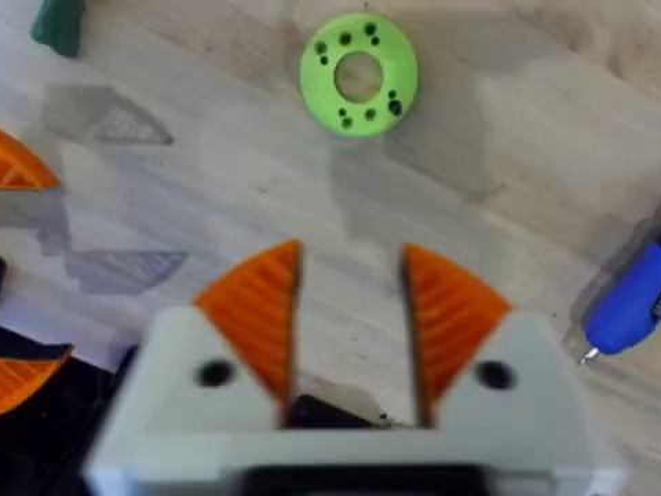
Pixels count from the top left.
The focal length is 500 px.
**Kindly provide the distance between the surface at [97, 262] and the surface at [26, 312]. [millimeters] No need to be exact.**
Estimated: 93mm.

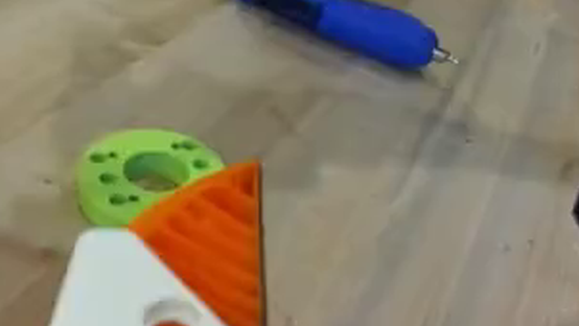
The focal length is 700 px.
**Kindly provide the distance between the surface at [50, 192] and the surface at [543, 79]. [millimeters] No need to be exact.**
Estimated: 467mm.

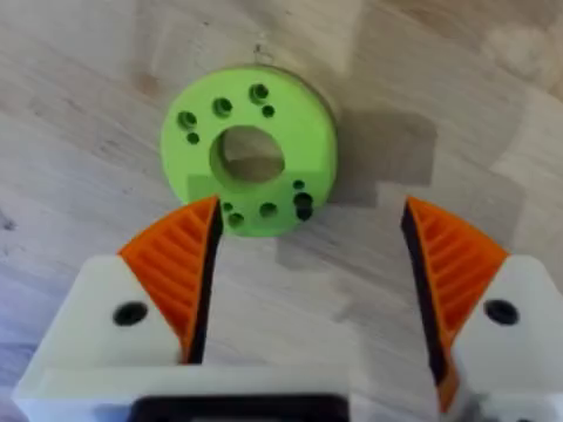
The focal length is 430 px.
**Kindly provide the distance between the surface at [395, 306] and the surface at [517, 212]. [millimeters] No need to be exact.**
Estimated: 91mm.

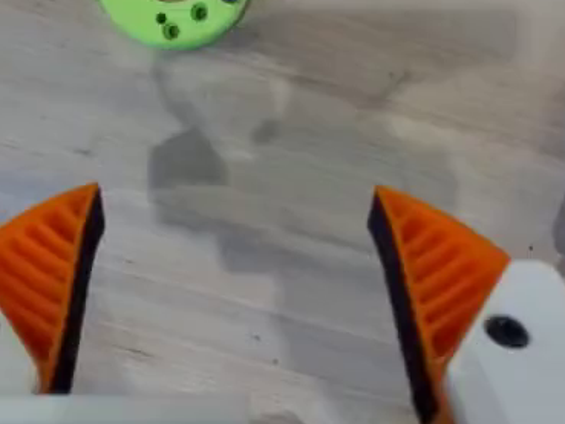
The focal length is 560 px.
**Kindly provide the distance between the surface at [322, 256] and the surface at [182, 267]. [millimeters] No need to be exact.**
Estimated: 91mm.

